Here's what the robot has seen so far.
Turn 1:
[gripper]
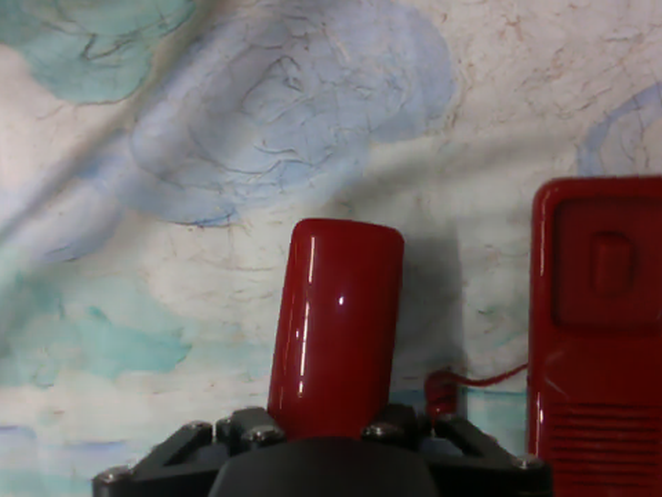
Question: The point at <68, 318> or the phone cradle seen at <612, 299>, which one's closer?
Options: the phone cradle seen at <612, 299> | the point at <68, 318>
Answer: the phone cradle seen at <612, 299>

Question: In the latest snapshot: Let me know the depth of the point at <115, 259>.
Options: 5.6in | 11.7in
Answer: 11.7in

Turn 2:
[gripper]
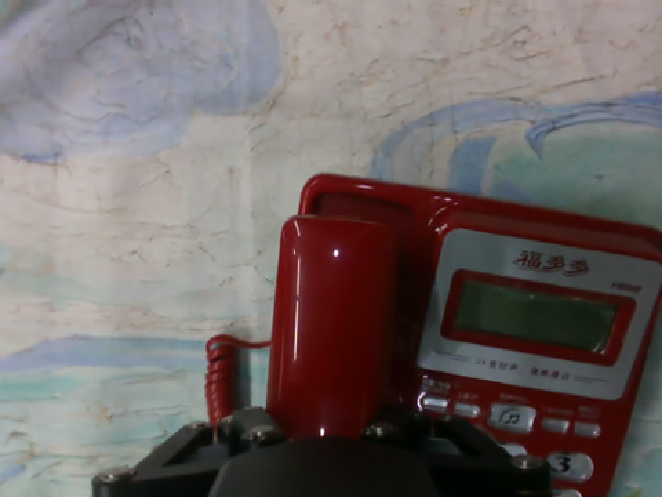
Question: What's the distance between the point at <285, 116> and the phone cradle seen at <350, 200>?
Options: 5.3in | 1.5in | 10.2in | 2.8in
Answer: 2.8in

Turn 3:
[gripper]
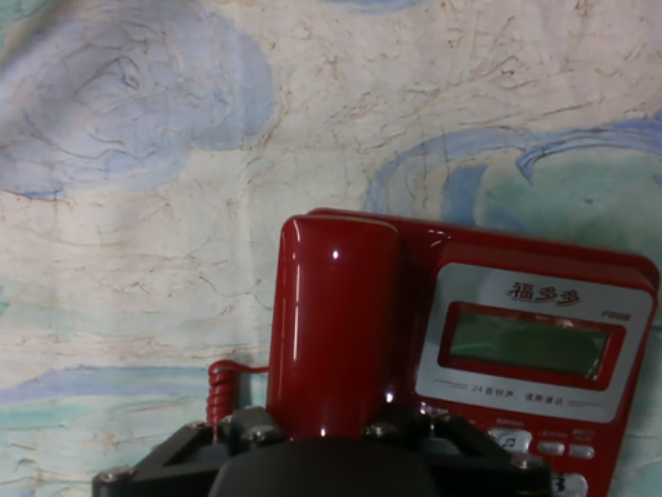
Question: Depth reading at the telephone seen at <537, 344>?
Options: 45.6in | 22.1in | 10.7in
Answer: 10.7in

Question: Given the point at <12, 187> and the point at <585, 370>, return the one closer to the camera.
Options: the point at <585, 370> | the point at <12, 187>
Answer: the point at <585, 370>

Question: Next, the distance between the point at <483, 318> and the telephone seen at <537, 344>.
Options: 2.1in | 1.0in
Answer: 1.0in

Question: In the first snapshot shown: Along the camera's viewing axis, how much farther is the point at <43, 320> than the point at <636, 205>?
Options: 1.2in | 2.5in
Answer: 2.5in

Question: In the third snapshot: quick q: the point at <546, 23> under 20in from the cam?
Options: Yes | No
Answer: Yes

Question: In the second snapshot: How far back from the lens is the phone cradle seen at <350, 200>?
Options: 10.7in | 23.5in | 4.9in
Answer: 10.7in

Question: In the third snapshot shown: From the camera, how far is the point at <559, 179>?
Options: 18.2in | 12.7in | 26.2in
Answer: 12.7in

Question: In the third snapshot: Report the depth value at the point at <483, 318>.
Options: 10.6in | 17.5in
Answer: 10.6in

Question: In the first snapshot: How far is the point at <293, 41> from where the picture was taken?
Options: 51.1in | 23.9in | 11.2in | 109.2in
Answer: 11.2in

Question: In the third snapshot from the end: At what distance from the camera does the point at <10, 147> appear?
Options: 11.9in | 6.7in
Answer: 11.9in

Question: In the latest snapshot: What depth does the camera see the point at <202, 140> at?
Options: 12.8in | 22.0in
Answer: 12.8in

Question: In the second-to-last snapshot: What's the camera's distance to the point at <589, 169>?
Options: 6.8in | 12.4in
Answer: 12.4in

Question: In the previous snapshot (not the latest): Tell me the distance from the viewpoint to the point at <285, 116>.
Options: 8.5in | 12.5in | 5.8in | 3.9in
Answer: 12.5in

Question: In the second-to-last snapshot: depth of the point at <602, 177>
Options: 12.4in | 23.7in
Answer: 12.4in

